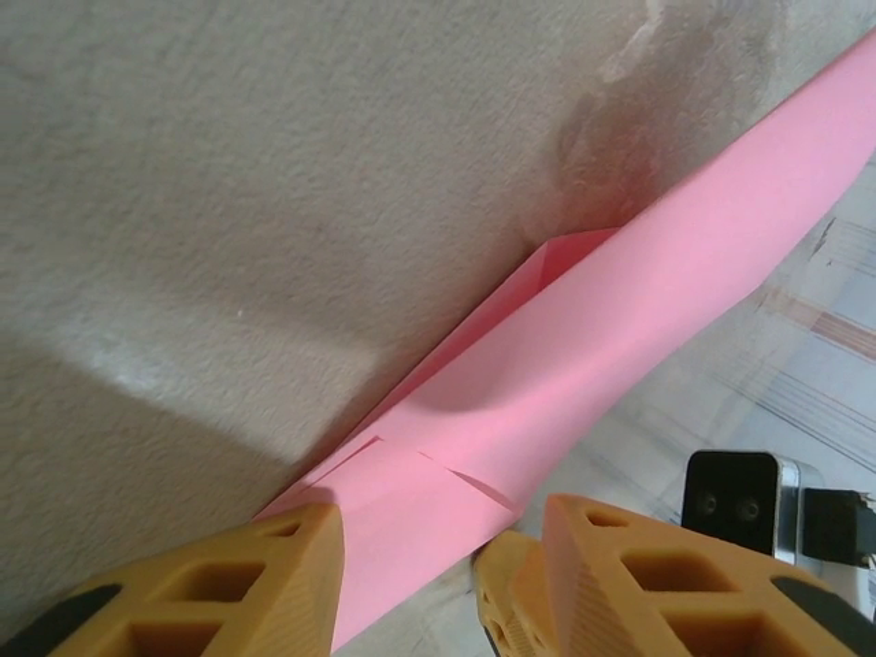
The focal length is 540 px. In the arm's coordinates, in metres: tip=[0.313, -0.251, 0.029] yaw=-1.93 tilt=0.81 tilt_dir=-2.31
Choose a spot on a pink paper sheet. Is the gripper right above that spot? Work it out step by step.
Pink paper sheet: at (442, 466)
Going straight down, the gripper lands at: (393, 477)
Offset right in the image ≈ 0.013 m
Offset up in the image ≈ -0.008 m (as if seen from straight overhead; perspective puts the point's pixel above the landing spot)
Image right, in the arm's axes = (cos(yaw), sin(yaw)) = (cos(-1.93), sin(-1.93)) = (-0.352, -0.936)
Image up, in the arm's axes = (-sin(yaw), cos(yaw)) = (0.936, -0.352)
Move = offset right × image right + offset up × image up = 0.013 × (-0.352, -0.936) + (-0.008) × (0.936, -0.352) = (-0.012, -0.009) m
New position = tip + move = (0.313, -0.251) + (-0.012, -0.009) = (0.301, -0.260) m
Distance to move = √((-0.012)² + (-0.009)²) = 0.015 m
Lined up (within 0.02 m)? 0.015 < 0.02, so yes
